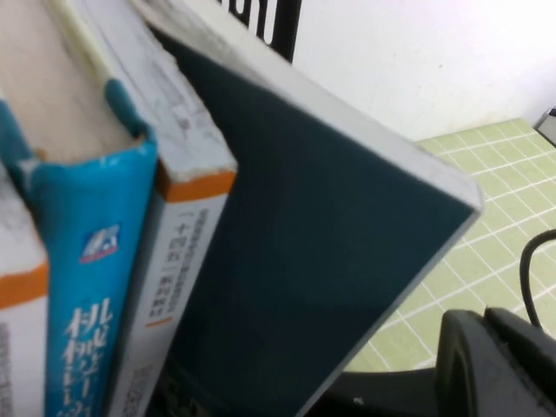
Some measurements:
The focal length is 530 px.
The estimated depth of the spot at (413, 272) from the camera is 90 millimetres.
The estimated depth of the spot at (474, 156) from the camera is 745 millimetres.
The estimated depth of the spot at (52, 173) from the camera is 64 millimetres.
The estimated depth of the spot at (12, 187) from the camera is 65 millimetres.
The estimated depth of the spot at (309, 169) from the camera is 89 millimetres.
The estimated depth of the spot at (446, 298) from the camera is 522 millimetres.
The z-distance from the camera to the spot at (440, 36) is 522 millimetres.
